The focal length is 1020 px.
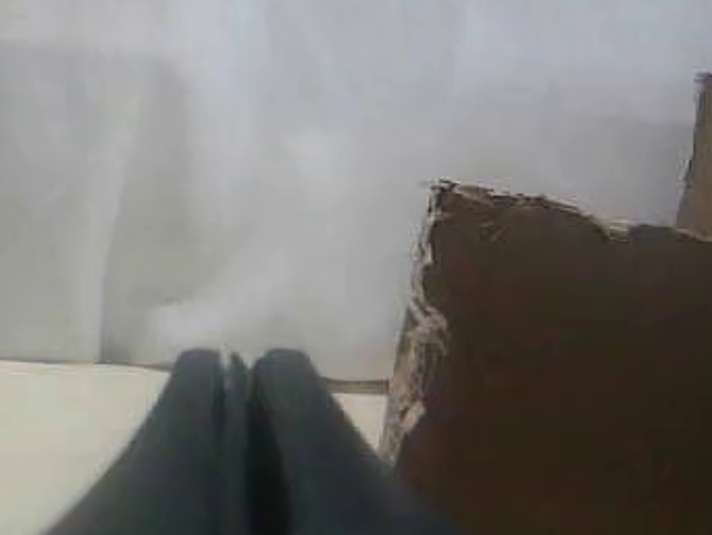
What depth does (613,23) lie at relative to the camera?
2.301 feet

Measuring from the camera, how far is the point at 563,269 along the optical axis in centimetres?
46.8

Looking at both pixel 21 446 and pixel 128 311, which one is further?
pixel 128 311

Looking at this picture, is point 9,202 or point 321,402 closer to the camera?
point 321,402

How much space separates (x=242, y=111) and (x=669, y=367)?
320mm

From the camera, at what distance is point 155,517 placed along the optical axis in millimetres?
79

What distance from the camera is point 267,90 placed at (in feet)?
2.193

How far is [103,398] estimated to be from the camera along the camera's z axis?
66.6cm

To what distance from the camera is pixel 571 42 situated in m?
0.700

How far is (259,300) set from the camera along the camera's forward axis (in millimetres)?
718

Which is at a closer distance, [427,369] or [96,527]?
[96,527]

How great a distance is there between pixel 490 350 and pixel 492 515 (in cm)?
8.5

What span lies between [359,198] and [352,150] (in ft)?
0.113

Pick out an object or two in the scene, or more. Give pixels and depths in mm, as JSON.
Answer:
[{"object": "torn box wall", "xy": [636, 411], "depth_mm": 493}]

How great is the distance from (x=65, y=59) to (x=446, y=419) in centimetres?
33.5

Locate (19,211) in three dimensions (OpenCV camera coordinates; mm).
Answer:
(-223, -37, 663)

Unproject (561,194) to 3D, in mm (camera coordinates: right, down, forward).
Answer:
(143, -52, 739)

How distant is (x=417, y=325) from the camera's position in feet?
1.588
